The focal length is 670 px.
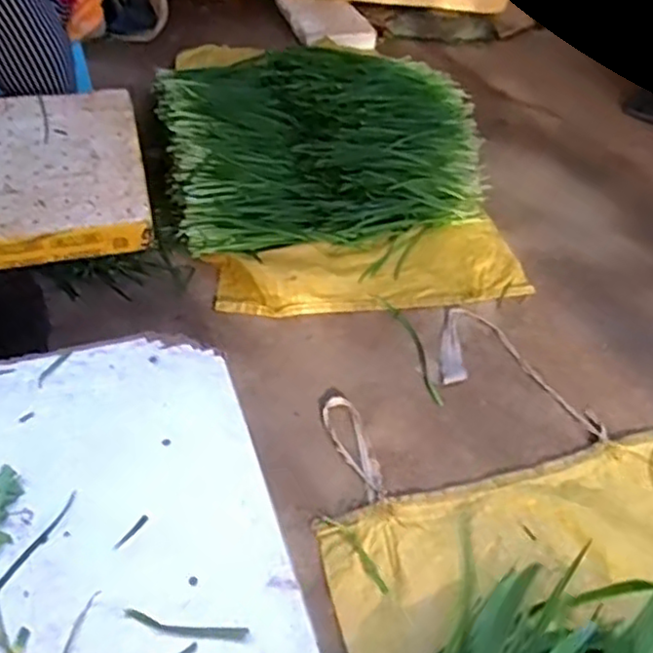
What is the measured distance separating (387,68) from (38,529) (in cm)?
117.6

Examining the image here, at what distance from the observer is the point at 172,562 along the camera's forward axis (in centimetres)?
52.4

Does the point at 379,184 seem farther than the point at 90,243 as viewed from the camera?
Yes

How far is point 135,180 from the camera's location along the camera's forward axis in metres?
0.827

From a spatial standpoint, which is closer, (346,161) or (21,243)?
(21,243)

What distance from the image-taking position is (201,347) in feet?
2.214

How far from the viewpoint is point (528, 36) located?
185.6 cm

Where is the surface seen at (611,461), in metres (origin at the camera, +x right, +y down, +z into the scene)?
(0.390, 0.184, 0.915)

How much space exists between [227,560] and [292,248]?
29.05 inches

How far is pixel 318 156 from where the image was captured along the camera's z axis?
1249mm

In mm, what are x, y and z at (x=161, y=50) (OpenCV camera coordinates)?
(-422, -705, 1710)

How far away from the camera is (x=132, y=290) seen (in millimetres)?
1123

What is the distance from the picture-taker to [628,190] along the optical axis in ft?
4.381

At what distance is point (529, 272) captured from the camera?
1.194 metres

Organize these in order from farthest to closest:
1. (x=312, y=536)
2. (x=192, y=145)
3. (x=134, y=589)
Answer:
(x=192, y=145) > (x=312, y=536) > (x=134, y=589)

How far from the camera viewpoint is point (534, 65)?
1.737 meters

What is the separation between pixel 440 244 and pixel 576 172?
0.382 m

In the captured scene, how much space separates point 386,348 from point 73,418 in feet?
1.843

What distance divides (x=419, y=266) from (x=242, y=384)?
1.312ft

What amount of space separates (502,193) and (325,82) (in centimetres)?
42.0

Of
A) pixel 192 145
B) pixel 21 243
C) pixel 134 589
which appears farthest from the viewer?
pixel 192 145

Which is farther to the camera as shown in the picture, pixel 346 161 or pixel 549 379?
pixel 346 161

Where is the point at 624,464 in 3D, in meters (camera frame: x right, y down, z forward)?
(0.405, 0.188, 0.912)
